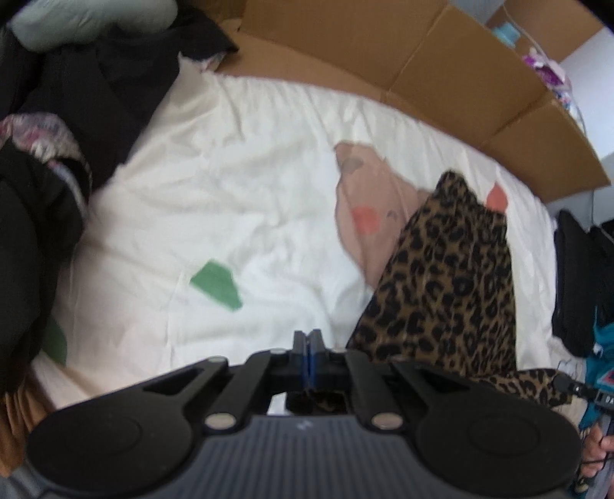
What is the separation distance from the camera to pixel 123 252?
244 mm

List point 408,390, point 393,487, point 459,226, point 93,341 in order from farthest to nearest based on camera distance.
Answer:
point 459,226
point 93,341
point 408,390
point 393,487

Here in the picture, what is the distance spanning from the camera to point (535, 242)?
40.8 cm

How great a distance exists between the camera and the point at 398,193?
0.344 metres

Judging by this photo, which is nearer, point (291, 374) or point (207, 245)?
point (291, 374)

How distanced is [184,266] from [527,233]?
1.787 ft

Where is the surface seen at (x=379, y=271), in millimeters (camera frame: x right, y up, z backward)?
(81, -14, -311)

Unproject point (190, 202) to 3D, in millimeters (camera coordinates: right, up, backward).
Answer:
(-122, 59, -276)

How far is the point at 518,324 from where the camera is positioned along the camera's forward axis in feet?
1.167

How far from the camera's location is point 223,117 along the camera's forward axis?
306mm

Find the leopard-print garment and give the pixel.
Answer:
[445,284]

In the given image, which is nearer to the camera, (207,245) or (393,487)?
(393,487)

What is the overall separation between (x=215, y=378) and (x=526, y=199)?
596mm

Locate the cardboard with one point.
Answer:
(441, 76)

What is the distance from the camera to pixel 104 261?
237 mm

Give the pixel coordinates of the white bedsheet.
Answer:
(237, 207)

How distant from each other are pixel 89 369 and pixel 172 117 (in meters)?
0.300

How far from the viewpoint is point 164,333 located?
0.253 metres

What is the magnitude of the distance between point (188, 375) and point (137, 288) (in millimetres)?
220

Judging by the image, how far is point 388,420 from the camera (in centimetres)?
5.6
